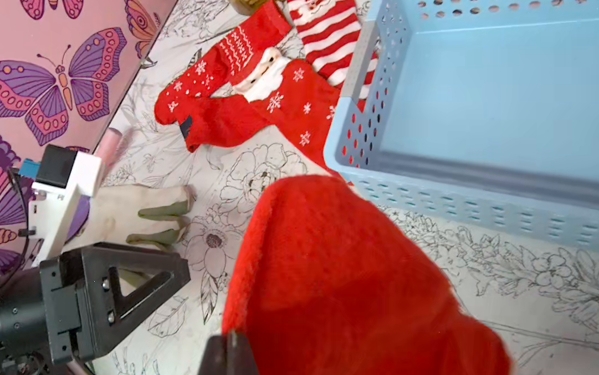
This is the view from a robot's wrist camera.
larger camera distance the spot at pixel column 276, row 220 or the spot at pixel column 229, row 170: The spot at pixel column 229, row 170
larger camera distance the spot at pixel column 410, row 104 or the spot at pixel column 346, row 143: The spot at pixel column 410, row 104
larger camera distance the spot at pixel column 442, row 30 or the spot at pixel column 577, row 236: The spot at pixel column 442, row 30
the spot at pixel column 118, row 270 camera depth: 266 mm
